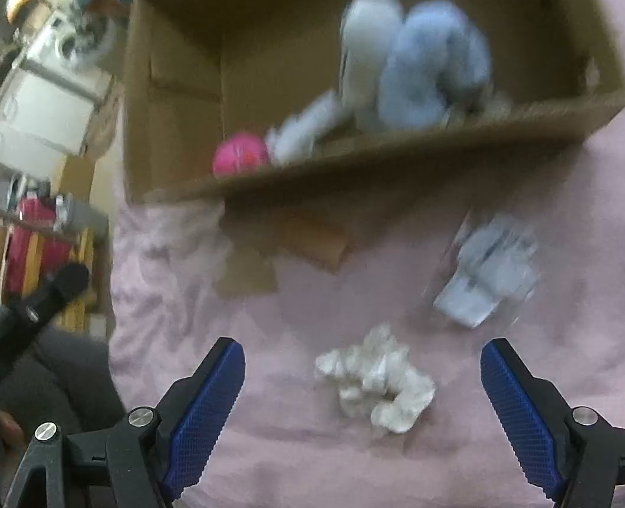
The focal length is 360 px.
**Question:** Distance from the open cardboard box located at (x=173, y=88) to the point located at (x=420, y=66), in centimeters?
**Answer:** 20.0 cm.

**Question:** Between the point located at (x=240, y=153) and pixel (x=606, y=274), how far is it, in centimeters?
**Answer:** 24.2 cm.

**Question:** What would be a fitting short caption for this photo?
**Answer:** Gripper above crumpled scraps

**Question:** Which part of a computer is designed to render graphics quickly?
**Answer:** The graphics card (GPU)

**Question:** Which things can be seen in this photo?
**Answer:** A cardboard box holding soft toys, crumpled whitish scraps, brown pieces, pink fabric and two gripper fingers are in view.

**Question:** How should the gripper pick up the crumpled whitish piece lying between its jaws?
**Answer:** Close the jaws on it gently

